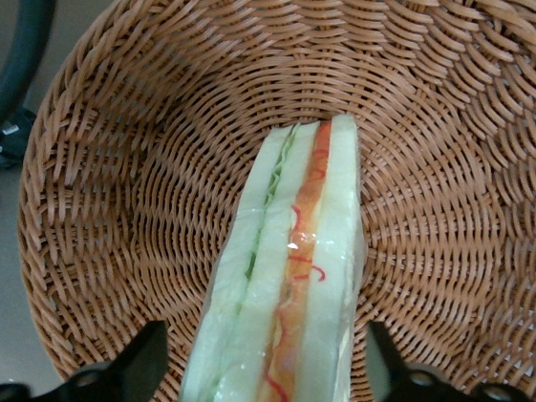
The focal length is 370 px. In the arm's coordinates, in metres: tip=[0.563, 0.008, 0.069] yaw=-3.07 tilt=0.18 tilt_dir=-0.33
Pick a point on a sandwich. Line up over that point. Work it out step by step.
Sandwich: at (281, 310)
Going straight down, the gripper lands at: (269, 329)
Offset right in the image: about 0.013 m
Offset up in the image: about 0.023 m
Image right, in the arm's axes = (cos(yaw), sin(yaw)) = (cos(-3.07), sin(-3.07)) = (-0.997, -0.072)
Image up, in the arm's axes = (-sin(yaw), cos(yaw)) = (0.072, -0.997)
Move = offset right * image right + offset up * image up = 0.013 * (-0.997, -0.072) + 0.023 * (0.072, -0.997) = (-0.011, -0.024) m
Target = tip + move = (0.563, 0.008) + (-0.011, -0.024) = (0.552, -0.016) m
Distance to move = sqrt((-0.011)^2 + (-0.024)^2) = 0.026 m
Already lined up (within 0.02 m)? 0.026 >= 0.02, so no
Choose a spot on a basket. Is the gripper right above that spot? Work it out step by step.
Basket: at (467, 168)
Going straight down, the gripper lands at: (269, 329)
Offset right in the image: about 0.094 m
Offset up in the image: about 0.070 m
Image right, in the arm's axes = (cos(yaw), sin(yaw)) = (cos(-3.07), sin(-3.07)) = (-0.997, -0.072)
Image up, in the arm's axes = (-sin(yaw), cos(yaw)) = (0.072, -0.997)
Move = offset right * image right + offset up * image up = 0.094 * (-0.997, -0.072) + 0.070 * (0.072, -0.997) = (-0.089, -0.077) m
Target = tip + move = (0.563, 0.008) + (-0.089, -0.077) = (0.474, -0.069) m
Distance to move = sqrt((-0.089)^2 + (-0.077)^2) = 0.118 m
Lined up (within 0.02 m)? 0.118 >= 0.02, so no
